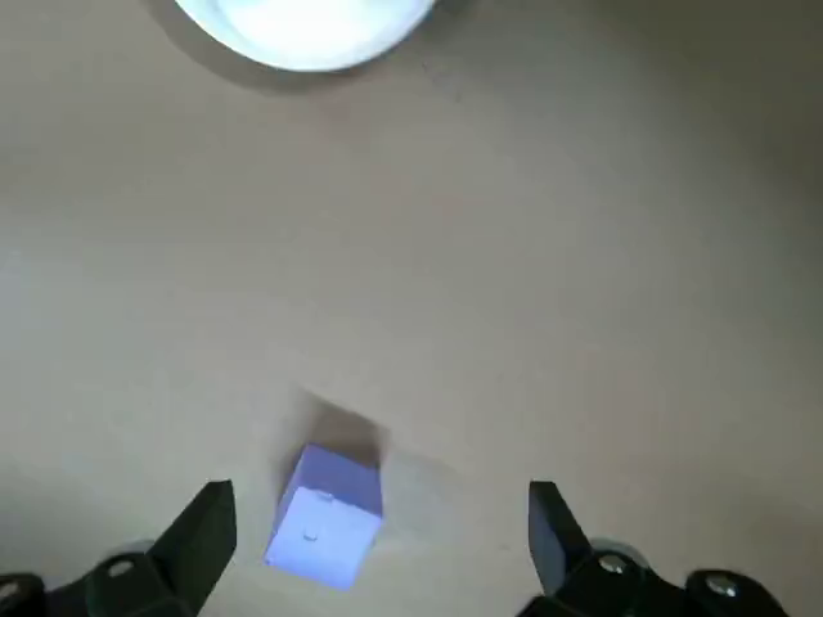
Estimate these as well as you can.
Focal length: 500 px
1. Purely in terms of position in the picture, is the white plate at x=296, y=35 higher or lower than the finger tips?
Higher
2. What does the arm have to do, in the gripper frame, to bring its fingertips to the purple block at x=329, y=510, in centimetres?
Left 4.2 centimetres; down 8.3 centimetres; forward 13.5 centimetres
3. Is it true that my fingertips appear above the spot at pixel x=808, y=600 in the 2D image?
Yep
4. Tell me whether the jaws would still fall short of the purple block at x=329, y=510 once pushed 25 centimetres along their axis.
Nope
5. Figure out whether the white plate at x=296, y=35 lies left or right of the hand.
Left
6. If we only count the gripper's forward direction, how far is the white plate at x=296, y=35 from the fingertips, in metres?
0.168 metres
